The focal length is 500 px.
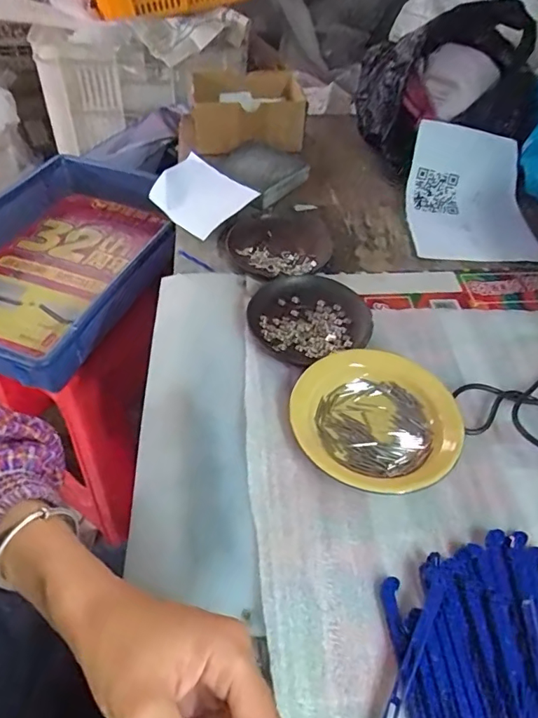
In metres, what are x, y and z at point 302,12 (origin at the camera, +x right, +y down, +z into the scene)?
(0.075, -0.783, 1.138)

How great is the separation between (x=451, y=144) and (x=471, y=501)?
465 millimetres

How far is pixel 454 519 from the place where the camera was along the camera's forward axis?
14.46 inches

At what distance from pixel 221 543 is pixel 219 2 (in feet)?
3.69

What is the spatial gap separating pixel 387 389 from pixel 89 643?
0.30 meters

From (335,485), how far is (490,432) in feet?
0.47

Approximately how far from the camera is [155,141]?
3.124ft

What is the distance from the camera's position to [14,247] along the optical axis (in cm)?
78.9

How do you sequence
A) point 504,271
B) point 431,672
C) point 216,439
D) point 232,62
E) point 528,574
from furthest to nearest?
1. point 232,62
2. point 504,271
3. point 216,439
4. point 528,574
5. point 431,672

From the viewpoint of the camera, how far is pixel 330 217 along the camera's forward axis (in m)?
0.61

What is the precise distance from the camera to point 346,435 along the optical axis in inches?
16.07

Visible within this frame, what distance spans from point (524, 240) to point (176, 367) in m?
0.44

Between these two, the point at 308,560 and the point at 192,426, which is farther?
the point at 192,426

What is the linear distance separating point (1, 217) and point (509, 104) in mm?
794

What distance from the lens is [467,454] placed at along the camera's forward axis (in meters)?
0.40

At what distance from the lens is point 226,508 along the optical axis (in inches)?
14.22

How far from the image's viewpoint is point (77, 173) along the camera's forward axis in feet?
2.90

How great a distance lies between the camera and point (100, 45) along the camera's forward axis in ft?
3.25

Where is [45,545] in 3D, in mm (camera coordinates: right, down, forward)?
(-118, 99, 267)

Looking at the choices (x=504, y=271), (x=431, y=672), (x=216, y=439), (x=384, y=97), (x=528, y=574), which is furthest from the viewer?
(x=384, y=97)

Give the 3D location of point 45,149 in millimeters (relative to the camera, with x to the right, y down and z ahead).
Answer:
(-721, -674, 1623)

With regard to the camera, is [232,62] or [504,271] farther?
[232,62]

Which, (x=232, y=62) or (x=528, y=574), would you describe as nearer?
(x=528, y=574)
